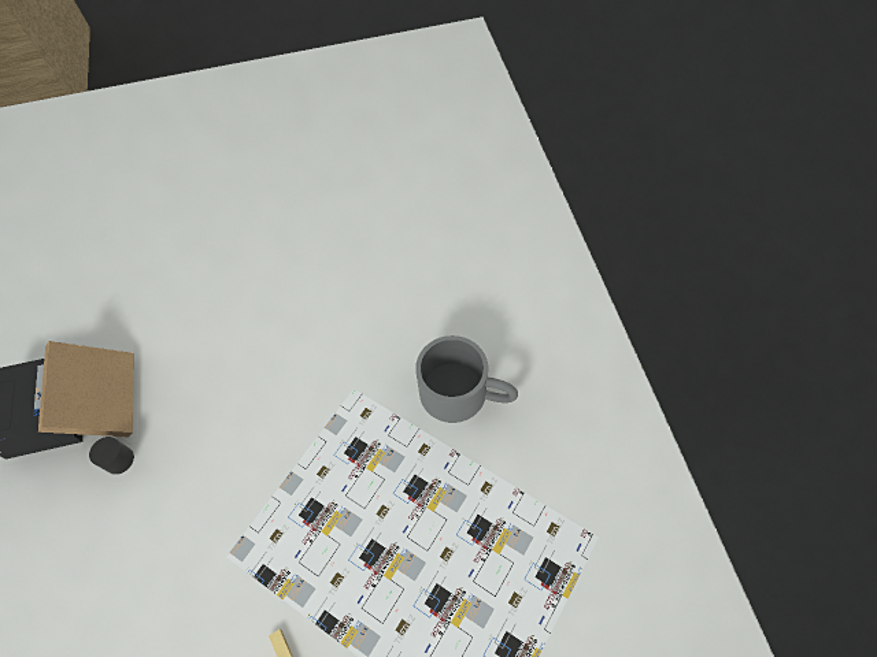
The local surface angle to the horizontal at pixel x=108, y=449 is 0 deg.
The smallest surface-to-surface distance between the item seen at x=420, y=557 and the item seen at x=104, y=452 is 14.7 cm.
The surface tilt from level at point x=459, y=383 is 0 deg.
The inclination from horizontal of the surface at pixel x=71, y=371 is 44 deg.
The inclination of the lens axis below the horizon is 61 deg.
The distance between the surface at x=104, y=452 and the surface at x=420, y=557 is 33.6 cm.
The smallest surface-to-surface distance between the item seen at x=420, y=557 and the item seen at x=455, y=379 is 1.9 cm.
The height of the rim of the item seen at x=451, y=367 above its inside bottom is 5.6 cm.
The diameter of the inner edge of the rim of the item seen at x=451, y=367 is 6.4 cm.
